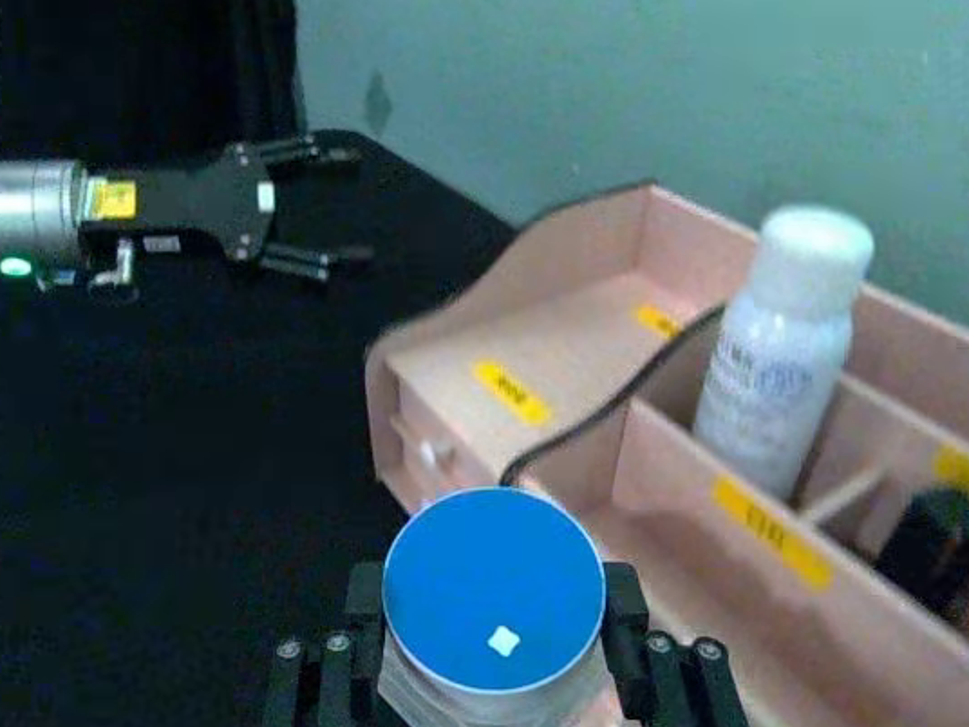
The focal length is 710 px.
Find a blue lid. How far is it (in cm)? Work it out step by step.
Position in the image: (494, 577)
Edges: (384, 590), (604, 590)
Span in the image = 604 - 384 = 220 px
Actual span ≈ 4.6 cm
Distance from the camera = focal length × actual span / span in the image = 710 × 4.6 / 220 = 14.8 cm
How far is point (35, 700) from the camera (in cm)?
29.9
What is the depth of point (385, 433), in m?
0.38
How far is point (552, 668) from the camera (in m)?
0.14
